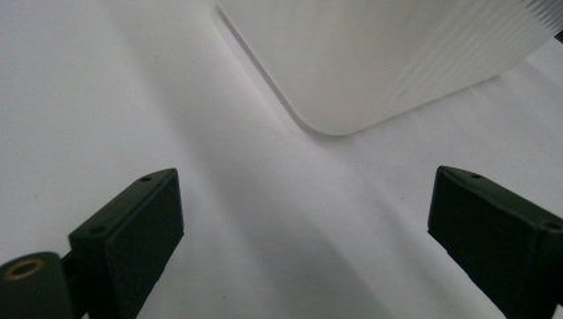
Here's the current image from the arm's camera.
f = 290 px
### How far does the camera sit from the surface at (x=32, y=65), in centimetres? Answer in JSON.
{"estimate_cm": 12.9}

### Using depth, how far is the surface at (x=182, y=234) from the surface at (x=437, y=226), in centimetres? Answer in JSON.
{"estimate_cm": 8.9}

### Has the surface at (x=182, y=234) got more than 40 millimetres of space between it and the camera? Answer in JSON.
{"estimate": true}

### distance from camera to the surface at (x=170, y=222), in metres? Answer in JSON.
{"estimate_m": 0.084}

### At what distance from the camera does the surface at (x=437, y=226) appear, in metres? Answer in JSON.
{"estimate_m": 0.091}

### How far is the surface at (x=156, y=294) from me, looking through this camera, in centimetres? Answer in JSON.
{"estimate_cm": 9.9}

